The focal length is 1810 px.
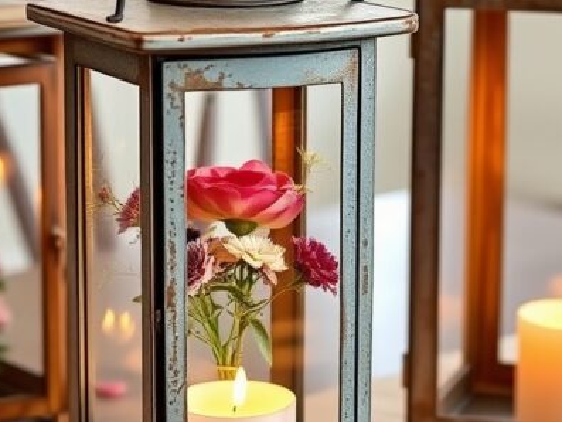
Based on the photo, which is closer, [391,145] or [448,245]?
[448,245]

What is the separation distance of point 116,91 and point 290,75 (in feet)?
0.43

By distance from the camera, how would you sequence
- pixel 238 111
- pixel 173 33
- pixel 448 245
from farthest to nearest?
pixel 238 111 → pixel 448 245 → pixel 173 33

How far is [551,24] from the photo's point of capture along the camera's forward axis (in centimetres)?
352

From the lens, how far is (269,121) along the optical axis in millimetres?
1223

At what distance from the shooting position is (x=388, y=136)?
2.05 m

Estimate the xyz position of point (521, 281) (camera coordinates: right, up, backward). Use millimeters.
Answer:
(235, -69, -1772)

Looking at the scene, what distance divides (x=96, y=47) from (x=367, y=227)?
0.22 m

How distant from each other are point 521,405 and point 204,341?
367 millimetres

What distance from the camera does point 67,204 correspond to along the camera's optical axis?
1265mm

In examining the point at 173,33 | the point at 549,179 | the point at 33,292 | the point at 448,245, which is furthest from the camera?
the point at 549,179

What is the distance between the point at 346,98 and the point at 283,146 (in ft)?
0.17

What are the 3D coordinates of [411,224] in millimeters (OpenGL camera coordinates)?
(105, -11, -1459)

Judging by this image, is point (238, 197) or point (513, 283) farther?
point (513, 283)

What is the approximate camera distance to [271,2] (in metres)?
1.18

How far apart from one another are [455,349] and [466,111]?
243 mm

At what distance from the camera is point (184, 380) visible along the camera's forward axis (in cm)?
119

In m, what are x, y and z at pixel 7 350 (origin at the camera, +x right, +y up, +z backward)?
(-0.24, -0.12, -1.59)

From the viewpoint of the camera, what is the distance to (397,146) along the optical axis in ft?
6.57

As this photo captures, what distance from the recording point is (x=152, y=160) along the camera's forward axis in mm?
1148

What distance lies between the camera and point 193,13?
1.16m

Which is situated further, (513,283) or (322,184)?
(513,283)
